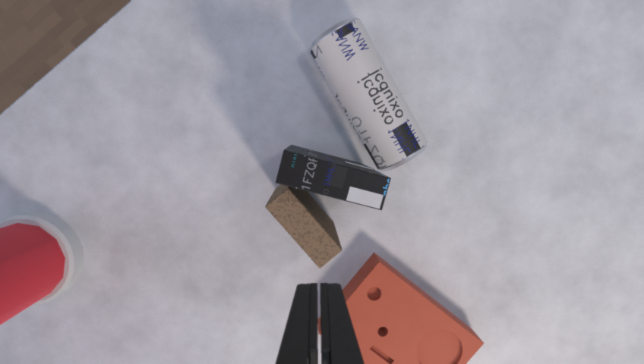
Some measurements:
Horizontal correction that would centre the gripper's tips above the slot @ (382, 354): 19 cm
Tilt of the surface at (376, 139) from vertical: 50°
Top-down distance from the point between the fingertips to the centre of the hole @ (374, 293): 13 cm
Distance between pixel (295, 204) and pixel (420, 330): 20 cm
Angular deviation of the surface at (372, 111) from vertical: 72°
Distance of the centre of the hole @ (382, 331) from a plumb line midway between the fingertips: 16 cm
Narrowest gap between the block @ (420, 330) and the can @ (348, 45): 9 cm
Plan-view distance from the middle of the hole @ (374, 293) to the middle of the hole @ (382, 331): 4 cm
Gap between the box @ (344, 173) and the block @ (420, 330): 7 cm
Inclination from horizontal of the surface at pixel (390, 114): 9°
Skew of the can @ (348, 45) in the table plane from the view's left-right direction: 59°
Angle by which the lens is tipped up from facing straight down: 7°
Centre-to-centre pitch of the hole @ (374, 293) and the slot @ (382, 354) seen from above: 6 cm
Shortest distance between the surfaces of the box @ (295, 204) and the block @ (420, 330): 5 cm
